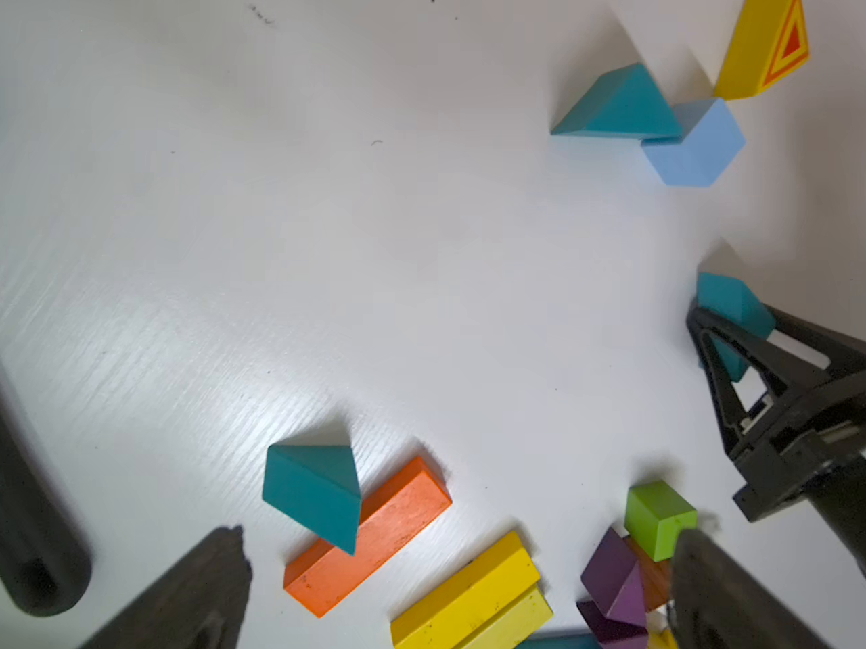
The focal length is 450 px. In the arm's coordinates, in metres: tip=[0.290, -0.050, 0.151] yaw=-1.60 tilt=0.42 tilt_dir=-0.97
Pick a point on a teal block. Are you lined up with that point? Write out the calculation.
Teal block: pixel (620, 107)
Spot straight below the gripper: (361, 341)
Offset right in the picture ≈ 0.114 m
Offset up in the picture ≈ 0.101 m
Picture right, in the arm's axes = (cos(yaw), sin(yaw)) = (cos(-1.60), sin(-1.60)) = (-0.029, -1.000)
Picture up, in the arm's axes = (-sin(yaw), cos(yaw)) = (1.000, -0.029)
Move = offset right × picture right + offset up × picture up = 0.114 × (-0.029, -1.000) + 0.101 × (1.000, -0.029) = (0.098, -0.117) m
Target = tip + move = (0.290, -0.050) + (0.098, -0.117) = (0.388, -0.167) m
Distance to move = √(0.098² + (-0.117)²) = 0.153 m
Lined up (within 0.02 m)? 0.153 ≥ 0.02, so no
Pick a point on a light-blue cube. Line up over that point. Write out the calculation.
Light-blue cube: pixel (692, 157)
Spot straight below the gripper: (361, 341)
Offset right in the picture ≈ 0.159 m
Offset up in the picture ≈ 0.082 m
Picture right, in the arm's axes = (cos(yaw), sin(yaw)) = (cos(-1.60), sin(-1.60)) = (-0.029, -1.000)
Picture up, in the arm's axes = (-sin(yaw), cos(yaw)) = (1.000, -0.029)
Move = offset right × picture right + offset up × picture up = 0.159 × (-0.029, -1.000) + 0.082 × (1.000, -0.029) = (0.077, -0.161) m
Target = tip + move = (0.290, -0.050) + (0.077, -0.161) = (0.367, -0.211) m
Distance to move = √(0.077² + (-0.161)²) = 0.178 m
Lined up before moving (within 0.02 m)? 0.178 ≥ 0.02, so no
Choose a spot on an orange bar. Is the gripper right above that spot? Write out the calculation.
Orange bar: pixel (322, 577)
Spot straight below the gripper: (361, 341)
Offset right in the picture ≈ -0.027 m
Offset up in the picture ≈ -0.113 m
Picture right, in the arm's axes = (cos(yaw), sin(yaw)) = (cos(-1.60), sin(-1.60)) = (-0.029, -1.000)
Picture up, in the arm's axes = (-sin(yaw), cos(yaw)) = (1.000, -0.029)
Move = offset right × picture right + offset up × picture up = -0.027 × (-0.029, -1.000) + (-0.113) × (1.000, -0.029) = (-0.112, 0.030) m
Target = tip + move = (0.290, -0.050) + (-0.112, 0.030) = (0.178, -0.020) m
Distance to move = √((-0.112)² + 0.030²) = 0.116 m
Lined up (within 0.02 m)? 0.116 ≥ 0.02, so no
